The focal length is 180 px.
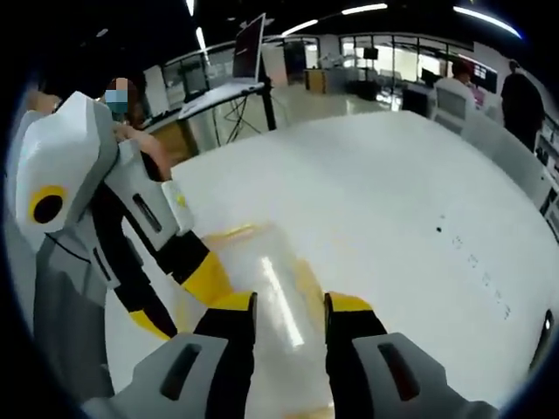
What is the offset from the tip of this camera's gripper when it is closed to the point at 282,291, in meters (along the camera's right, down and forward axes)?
(-0.017, 0.034, 0.069)

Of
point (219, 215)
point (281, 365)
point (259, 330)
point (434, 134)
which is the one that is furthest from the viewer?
point (434, 134)

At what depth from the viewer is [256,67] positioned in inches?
15.95

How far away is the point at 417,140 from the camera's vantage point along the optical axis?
1.398ft

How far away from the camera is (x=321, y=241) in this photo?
0.238 meters

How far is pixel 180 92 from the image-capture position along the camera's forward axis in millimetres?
3879

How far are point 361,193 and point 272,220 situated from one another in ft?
0.501

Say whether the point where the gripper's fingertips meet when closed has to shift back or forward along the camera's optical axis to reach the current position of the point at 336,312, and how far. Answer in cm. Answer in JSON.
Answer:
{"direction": "back", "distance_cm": 4.6}

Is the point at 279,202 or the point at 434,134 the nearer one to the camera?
the point at 279,202

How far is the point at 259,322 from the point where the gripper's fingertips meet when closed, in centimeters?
8.8

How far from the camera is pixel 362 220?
25.3 centimetres

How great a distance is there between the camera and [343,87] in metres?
3.853

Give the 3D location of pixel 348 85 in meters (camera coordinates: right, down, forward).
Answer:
(1.601, -3.320, 3.787)

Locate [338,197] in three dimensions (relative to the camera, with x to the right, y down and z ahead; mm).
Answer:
(83, -24, 291)

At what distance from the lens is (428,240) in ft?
0.686

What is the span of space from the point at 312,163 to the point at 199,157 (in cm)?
32.9

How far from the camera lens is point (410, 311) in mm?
152

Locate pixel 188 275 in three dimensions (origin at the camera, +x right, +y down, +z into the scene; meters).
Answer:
(-0.057, 0.036, 0.091)

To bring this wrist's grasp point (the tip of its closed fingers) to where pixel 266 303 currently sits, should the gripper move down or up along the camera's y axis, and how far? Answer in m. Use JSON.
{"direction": "down", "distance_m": 0.046}

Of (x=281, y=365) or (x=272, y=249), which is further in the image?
(x=272, y=249)

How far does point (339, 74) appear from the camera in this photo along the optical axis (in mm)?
3656

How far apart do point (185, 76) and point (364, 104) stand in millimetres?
4930

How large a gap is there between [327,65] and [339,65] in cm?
34.1

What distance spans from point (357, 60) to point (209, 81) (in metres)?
4.179

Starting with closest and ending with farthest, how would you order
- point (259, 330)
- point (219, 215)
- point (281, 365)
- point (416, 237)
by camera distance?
point (281, 365) → point (259, 330) → point (416, 237) → point (219, 215)

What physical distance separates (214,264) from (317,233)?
0.553ft

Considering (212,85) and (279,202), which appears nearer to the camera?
(279,202)
